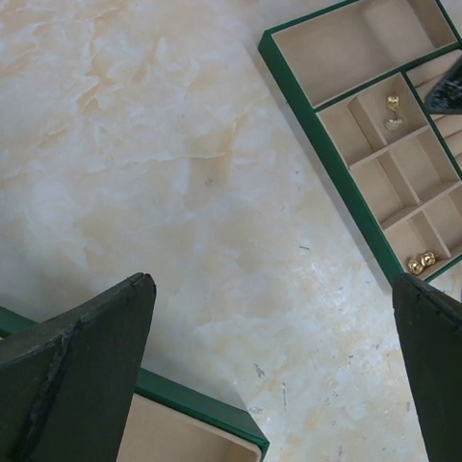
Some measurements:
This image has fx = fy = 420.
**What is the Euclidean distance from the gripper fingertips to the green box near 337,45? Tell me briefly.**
Around 0.257 m to the green box near 337,45.

